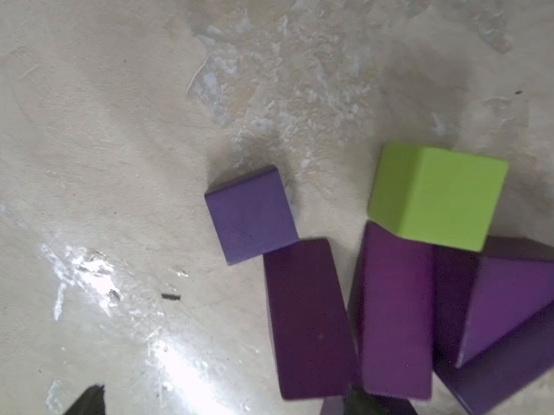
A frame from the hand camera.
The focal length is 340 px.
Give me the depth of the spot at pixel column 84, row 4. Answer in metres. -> Looks like 0.122 meters.
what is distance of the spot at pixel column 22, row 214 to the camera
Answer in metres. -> Roughly 0.133 meters from the viewpoint.
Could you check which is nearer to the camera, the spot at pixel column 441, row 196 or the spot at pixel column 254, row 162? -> The spot at pixel column 441, row 196 is nearer.
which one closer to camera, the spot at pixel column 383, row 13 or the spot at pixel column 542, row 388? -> The spot at pixel column 383, row 13 is in front.
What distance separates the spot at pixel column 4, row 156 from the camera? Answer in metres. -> 0.128 meters or so.
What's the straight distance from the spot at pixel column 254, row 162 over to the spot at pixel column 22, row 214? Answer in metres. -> They're about 0.105 meters apart.
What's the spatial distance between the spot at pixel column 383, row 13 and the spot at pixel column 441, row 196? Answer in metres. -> It's about 0.070 meters.
